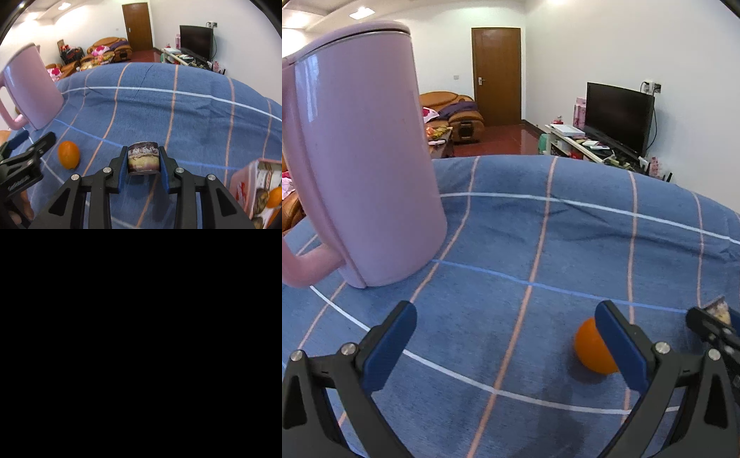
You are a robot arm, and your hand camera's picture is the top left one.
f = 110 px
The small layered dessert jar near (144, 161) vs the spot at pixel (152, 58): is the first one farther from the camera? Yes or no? No.
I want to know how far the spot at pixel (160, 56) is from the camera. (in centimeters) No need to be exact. Approx. 279 centimeters.
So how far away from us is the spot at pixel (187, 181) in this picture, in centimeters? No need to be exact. Approx. 6 centimeters.
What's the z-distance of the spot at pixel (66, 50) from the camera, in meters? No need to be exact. Approx. 2.36 meters.
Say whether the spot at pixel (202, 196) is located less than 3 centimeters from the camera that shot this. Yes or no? No.
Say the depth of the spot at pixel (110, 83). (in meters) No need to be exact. Approx. 0.18 meters.
